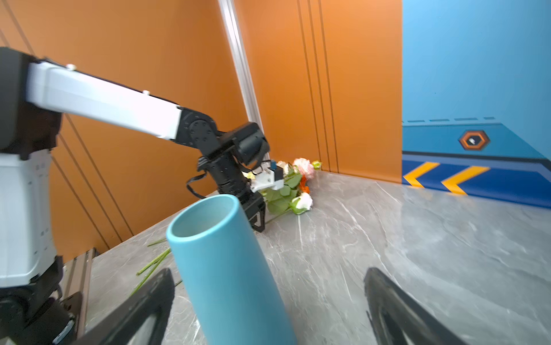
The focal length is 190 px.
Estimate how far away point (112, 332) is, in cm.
6.1
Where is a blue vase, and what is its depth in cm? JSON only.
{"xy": [221, 260], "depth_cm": 16.2}
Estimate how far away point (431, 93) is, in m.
0.444
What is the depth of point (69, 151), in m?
0.570
